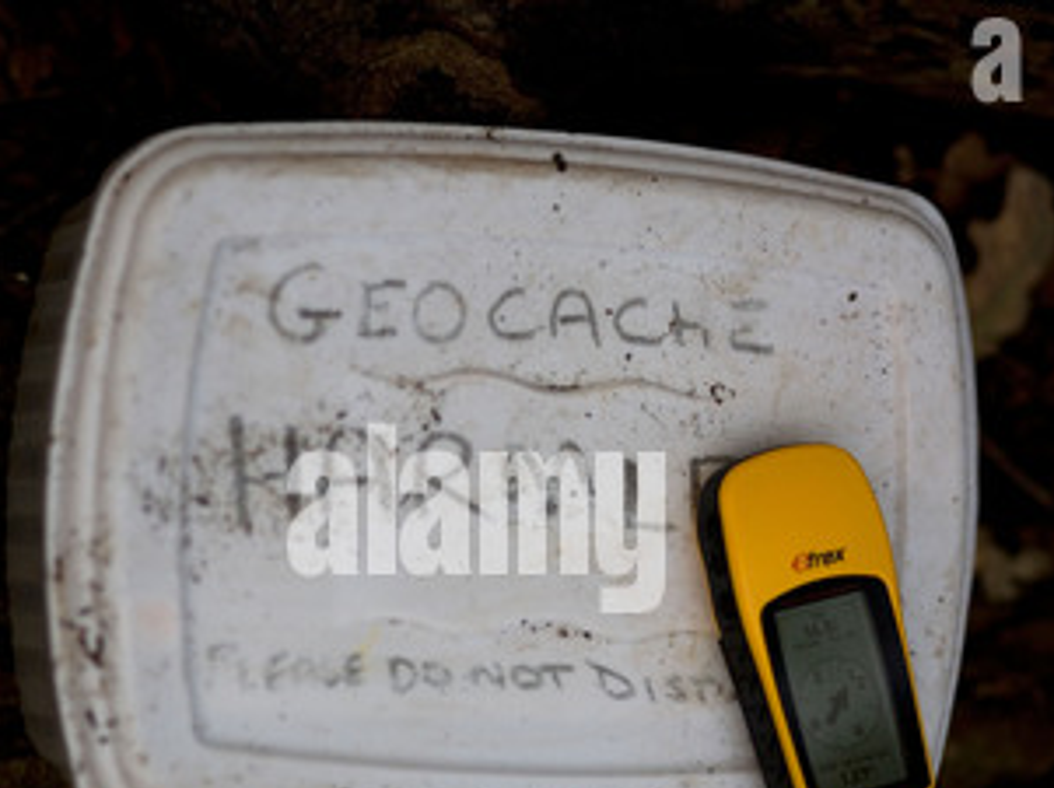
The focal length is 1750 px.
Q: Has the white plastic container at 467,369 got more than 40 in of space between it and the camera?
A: No
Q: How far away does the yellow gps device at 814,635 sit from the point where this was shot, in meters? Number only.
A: 0.502
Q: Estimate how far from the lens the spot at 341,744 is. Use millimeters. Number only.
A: 497
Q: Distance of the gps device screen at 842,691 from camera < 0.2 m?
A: No
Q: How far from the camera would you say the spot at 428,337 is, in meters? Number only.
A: 0.496
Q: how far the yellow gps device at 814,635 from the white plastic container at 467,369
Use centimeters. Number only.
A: 12.5
